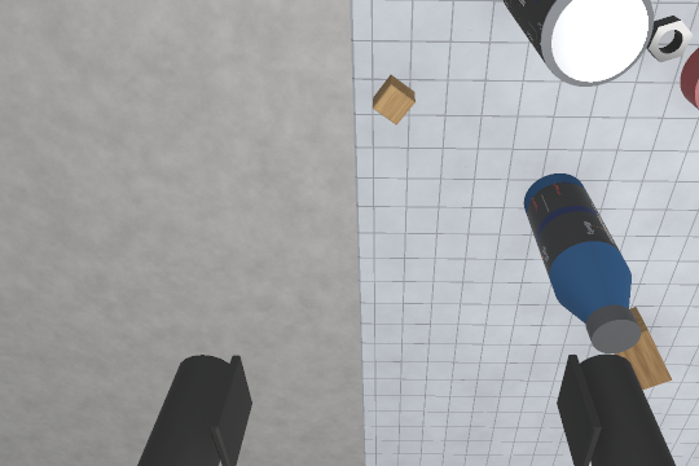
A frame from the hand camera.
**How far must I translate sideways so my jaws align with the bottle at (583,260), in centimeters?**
right 12.3 centimeters

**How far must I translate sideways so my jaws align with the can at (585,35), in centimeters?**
right 8.8 centimeters

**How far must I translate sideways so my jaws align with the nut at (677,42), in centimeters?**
right 19.5 centimeters

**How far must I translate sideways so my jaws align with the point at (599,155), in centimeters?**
right 16.3 centimeters

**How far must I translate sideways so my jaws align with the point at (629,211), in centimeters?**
right 20.1 centimeters

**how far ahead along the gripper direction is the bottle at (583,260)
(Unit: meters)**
0.217 meters

